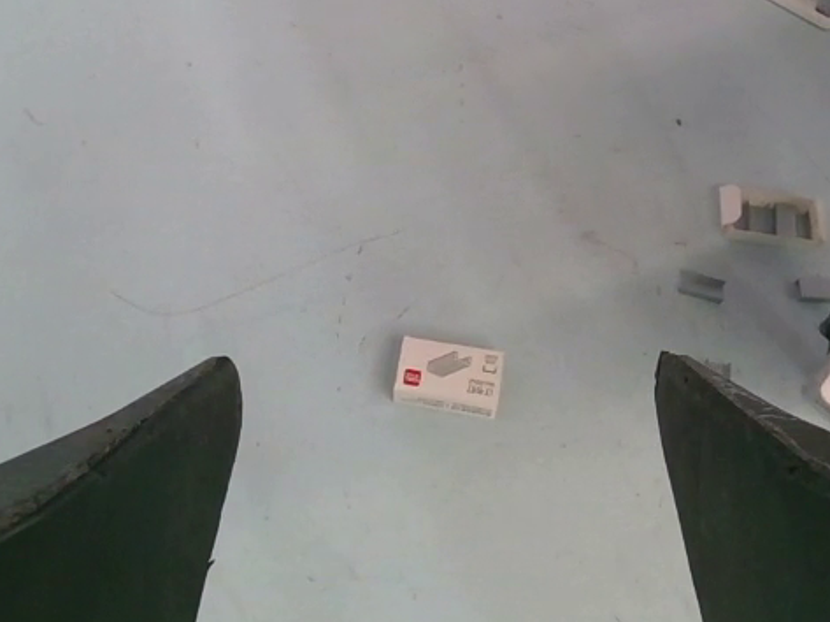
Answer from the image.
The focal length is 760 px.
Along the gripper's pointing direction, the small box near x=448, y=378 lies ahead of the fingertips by 12.9 cm.
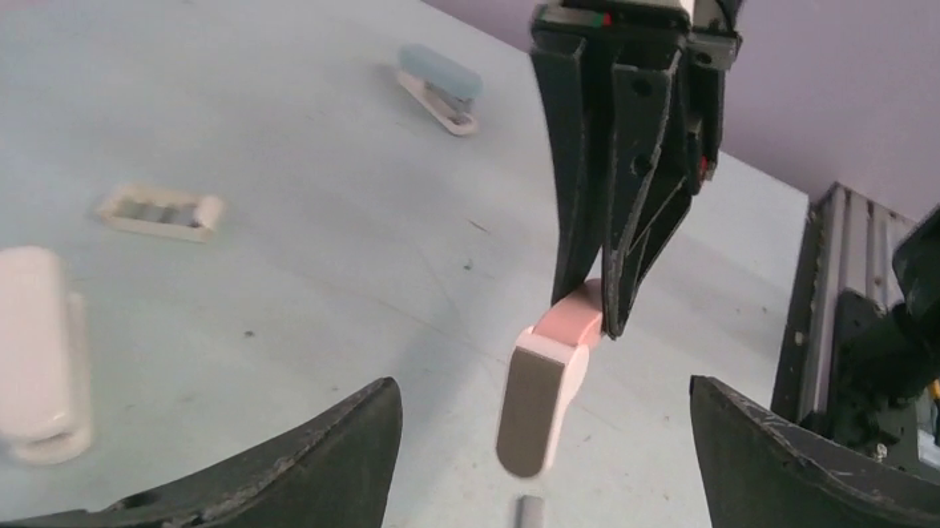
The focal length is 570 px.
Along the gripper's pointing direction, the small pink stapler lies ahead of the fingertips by 5.3 cm.
